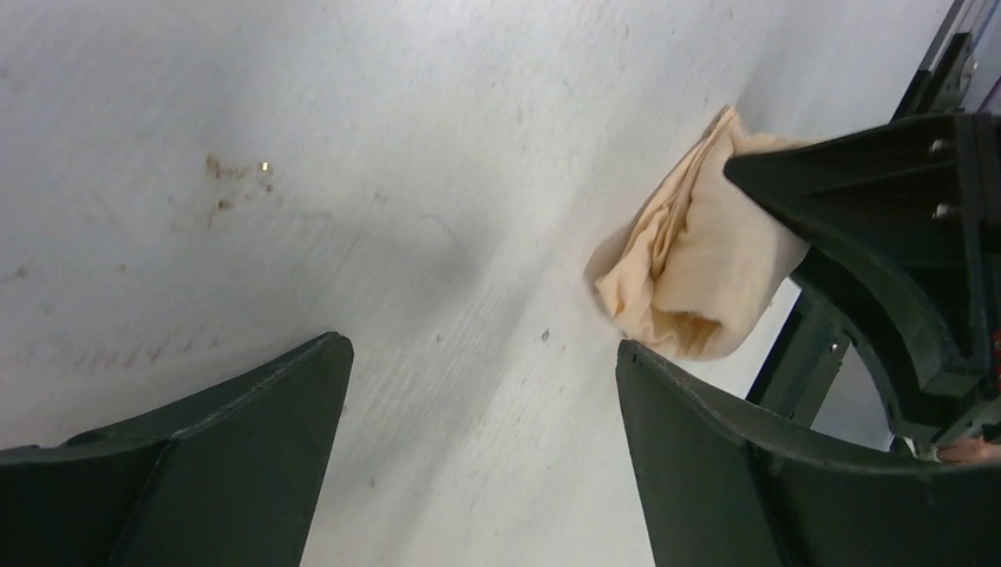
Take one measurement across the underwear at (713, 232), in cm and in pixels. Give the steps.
True size ≈ 6.4 cm
Edges: (655, 190), (782, 281)
Size in pixels = sqrt((782 - 655)^2 + (281 - 190)^2) = 156 px
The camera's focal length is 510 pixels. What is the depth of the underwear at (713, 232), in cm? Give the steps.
Depth = focal length * true size / size in pixels = 510 * 6.4 / 156 = 20.9 cm
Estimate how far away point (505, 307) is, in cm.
19.1
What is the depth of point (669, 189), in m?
0.23
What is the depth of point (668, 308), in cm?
20.7
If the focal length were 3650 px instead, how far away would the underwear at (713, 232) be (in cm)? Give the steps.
Depth = focal length * true size / size in pixels = 3650 * 6.4 / 156 = 149.7 cm
